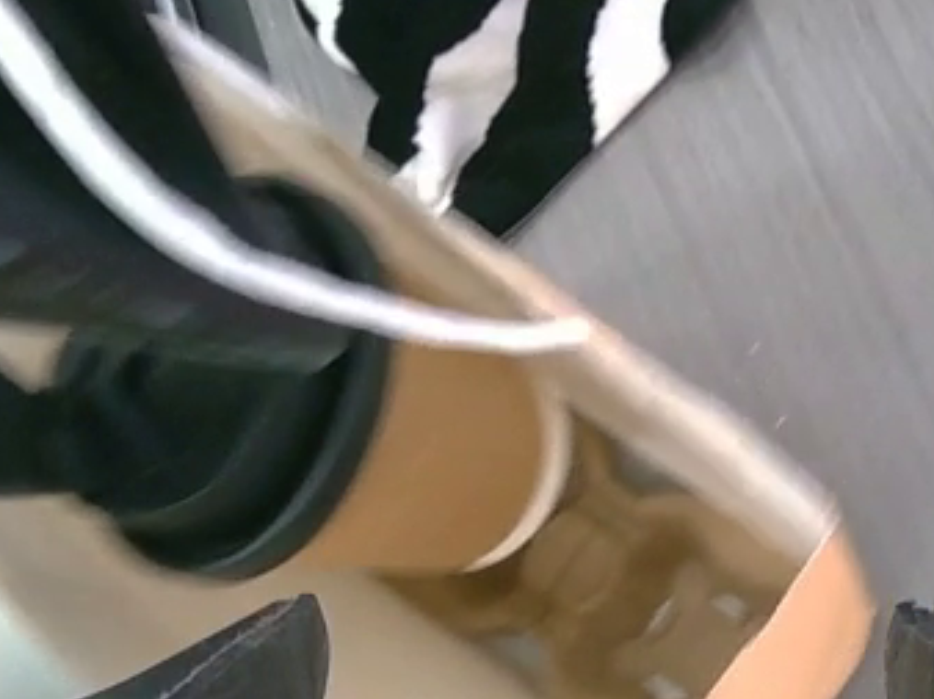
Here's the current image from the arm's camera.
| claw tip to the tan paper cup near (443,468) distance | 0.105 metres |
